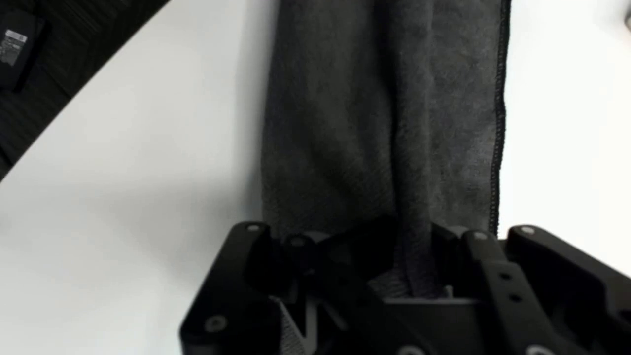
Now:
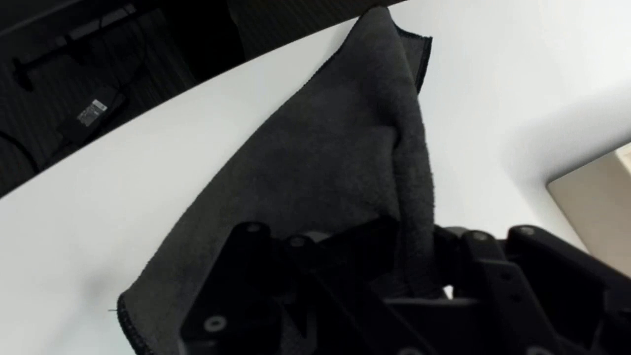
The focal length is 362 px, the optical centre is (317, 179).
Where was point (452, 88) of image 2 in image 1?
out of view
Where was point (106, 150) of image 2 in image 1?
[118, 81]
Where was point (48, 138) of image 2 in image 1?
out of view
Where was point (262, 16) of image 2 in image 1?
out of view
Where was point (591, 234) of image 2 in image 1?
out of view
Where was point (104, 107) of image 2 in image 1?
[23, 38]
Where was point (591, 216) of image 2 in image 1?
out of view
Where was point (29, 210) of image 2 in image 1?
[55, 172]
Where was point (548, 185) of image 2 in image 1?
[626, 22]
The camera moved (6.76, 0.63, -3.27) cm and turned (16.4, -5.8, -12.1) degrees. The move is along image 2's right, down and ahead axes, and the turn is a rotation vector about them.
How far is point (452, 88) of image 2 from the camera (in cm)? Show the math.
In image 1: out of view, so can't triangulate
Depth ≈ 28.1 cm
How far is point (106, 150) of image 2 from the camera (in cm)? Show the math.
In image 1: (118, 81)
Lens distortion: small
With the camera's turn undone = (118, 81) rotated by (-16.4, 5.8, 12.1) degrees = (183, 156)
Parallax in x = 183 − 106 = 77 px
Pixels from centre = 183 − 317 = -134 px
Depth = (focal length × move right − pixels from centre × move ahead) ÷ parallax = (362 × 6.76 − (-134) × (-3.27)) ÷ 77 = (2447.12 − 438.18) ÷ 77 = 2008.94 ÷ 77 = 26.1 cm
